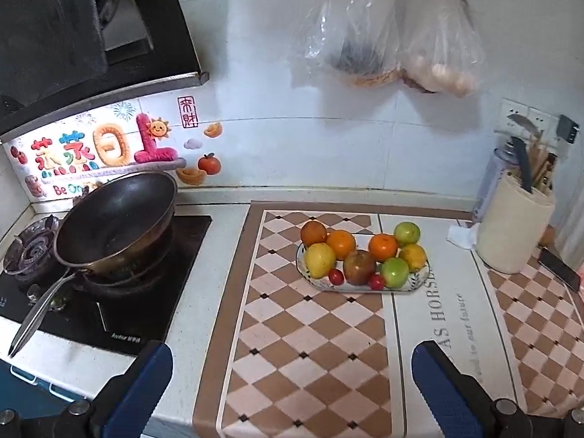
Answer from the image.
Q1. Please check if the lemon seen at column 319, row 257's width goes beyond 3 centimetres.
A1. yes

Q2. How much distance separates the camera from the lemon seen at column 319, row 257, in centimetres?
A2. approx. 56.1 centimetres

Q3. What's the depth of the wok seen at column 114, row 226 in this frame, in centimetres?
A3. approx. 64.3 centimetres

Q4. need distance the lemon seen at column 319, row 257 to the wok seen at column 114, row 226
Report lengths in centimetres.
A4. approx. 49.4 centimetres

